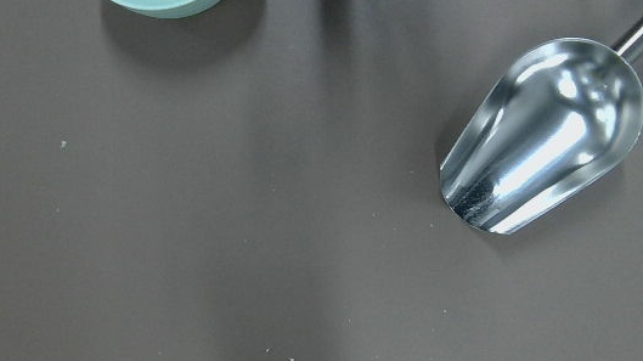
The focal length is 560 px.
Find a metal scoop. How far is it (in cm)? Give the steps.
Location: (546, 140)
Opposite edges: (558, 39), (631, 149)
Span in pixels = √((631 − 558)² + (149 − 39)²) = 132 px
Actual span ≈ 9.0 cm
Distance from the camera = focal length × actual span ÷ span in pixels = 560 × 9.0 ÷ 132 = 38.2 cm
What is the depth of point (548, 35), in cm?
42.3
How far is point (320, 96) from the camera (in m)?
0.433
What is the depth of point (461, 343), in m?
0.405
